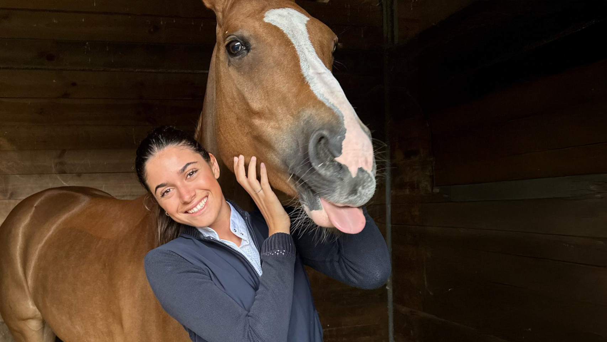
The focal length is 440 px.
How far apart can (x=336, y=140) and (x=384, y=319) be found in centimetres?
279

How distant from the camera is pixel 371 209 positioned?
11.0 feet

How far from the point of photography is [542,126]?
6.24ft

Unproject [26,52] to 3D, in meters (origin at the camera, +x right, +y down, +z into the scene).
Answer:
(-1.75, -0.75, 2.79)

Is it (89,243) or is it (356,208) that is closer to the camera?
(356,208)

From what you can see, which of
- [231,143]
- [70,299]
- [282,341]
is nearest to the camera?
[282,341]

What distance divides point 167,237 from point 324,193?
1.98ft

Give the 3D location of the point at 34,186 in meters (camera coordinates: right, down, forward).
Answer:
(-1.75, 0.10, 2.87)

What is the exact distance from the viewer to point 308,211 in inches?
44.5

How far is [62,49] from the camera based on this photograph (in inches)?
112

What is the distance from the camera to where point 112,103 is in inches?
117

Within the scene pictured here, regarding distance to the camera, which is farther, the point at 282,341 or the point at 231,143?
the point at 231,143

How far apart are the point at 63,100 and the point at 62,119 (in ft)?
0.40

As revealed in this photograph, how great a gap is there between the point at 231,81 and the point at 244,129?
0.16 metres

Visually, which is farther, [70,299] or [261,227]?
[70,299]

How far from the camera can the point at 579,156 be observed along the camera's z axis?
173cm

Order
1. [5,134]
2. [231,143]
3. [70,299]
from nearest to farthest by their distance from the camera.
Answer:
[231,143]
[70,299]
[5,134]

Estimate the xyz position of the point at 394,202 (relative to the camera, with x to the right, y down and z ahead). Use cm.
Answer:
(68, 24, 331)

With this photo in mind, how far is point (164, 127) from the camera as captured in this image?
135cm

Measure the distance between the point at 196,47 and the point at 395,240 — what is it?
1.99m

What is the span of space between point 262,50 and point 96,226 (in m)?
1.28

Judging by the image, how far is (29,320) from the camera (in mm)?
2441

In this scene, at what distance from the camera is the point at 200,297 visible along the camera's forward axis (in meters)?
1.07
